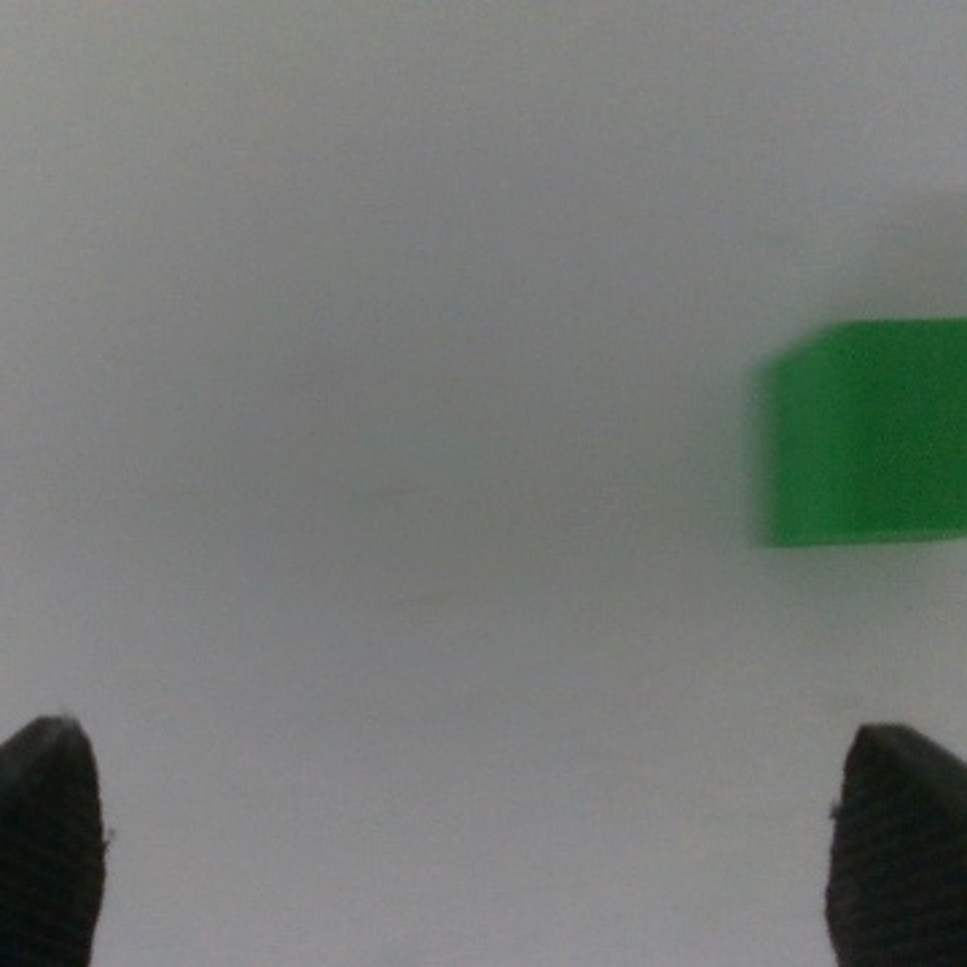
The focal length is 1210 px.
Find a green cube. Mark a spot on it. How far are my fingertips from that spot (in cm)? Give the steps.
Where the fingertips would meet: at (470, 804), depth ≈ 11.9 cm
Green cube: at (906, 393), depth ≈ 27.4 cm
Ahead = object depth - fingertip depth = 27.4 - 11.9 = 15.5 cm
Right of the fingertips ≈ 10.6 cm
Down from the fingertips ≈ -5.1 cm
Total distance = sqrt(ahead^2 + right^2 + down^2) = sqrt(15.5^2 + 10.6^2 + (-5.1)^2) = 19.5 cm
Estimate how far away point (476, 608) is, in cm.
32.4
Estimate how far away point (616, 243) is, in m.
0.33
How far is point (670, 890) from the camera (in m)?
0.32
